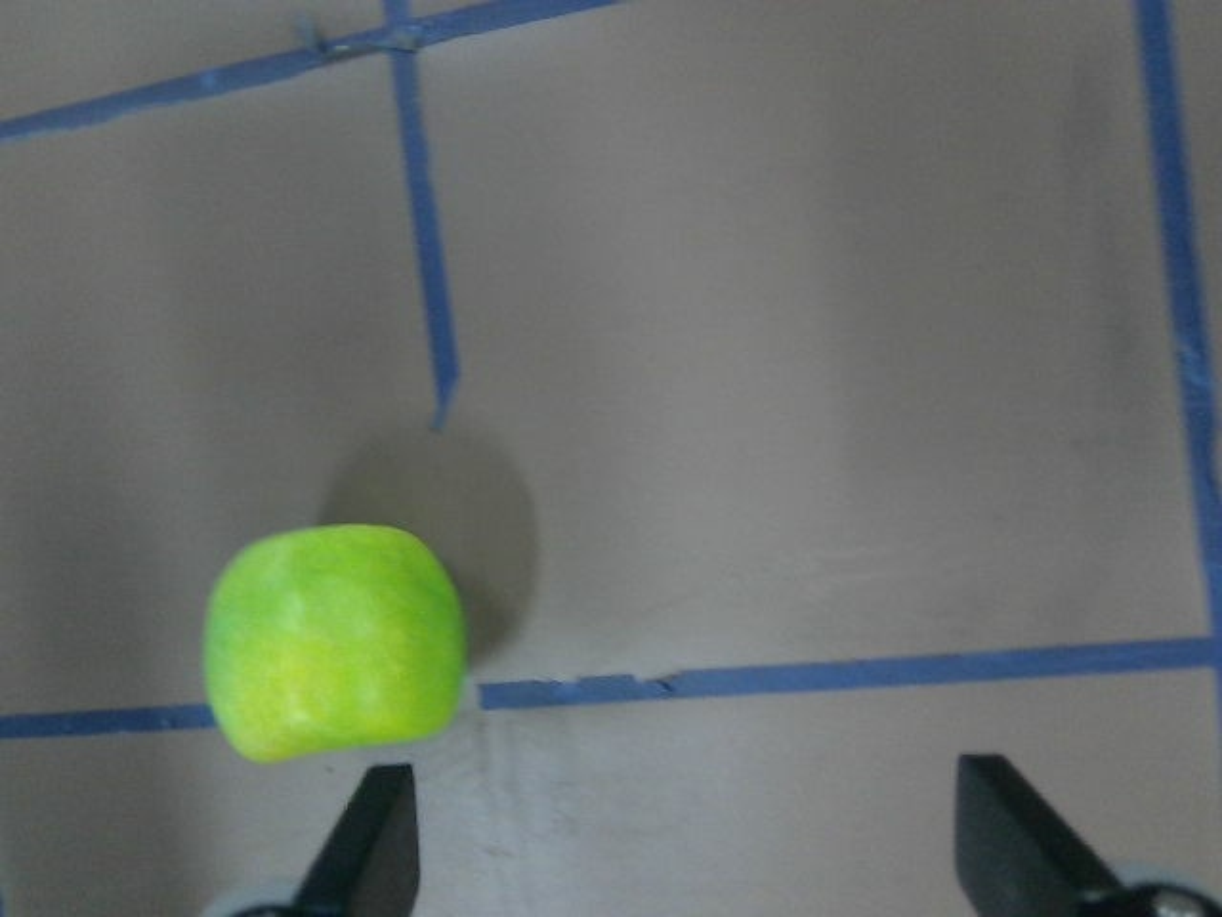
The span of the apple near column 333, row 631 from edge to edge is 0.080 m.
